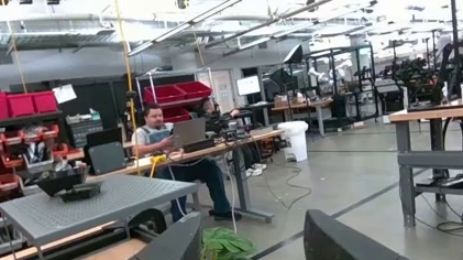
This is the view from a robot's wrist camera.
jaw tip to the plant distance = 10.4 inches
